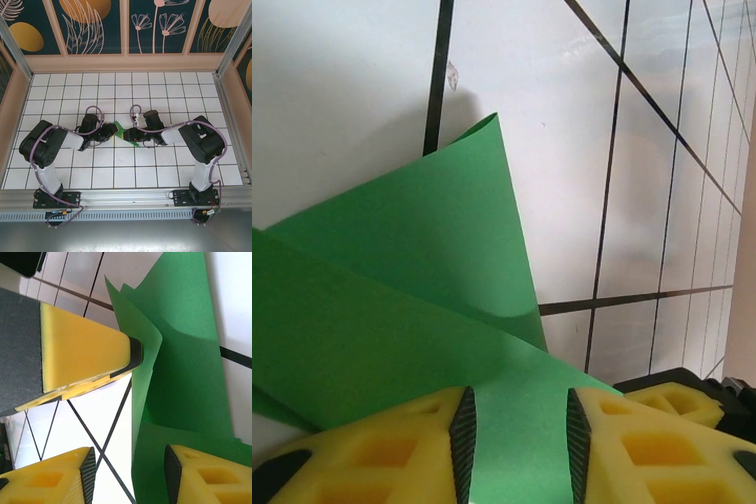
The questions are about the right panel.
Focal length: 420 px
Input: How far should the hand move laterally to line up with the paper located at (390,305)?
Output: Left 2.5 centimetres
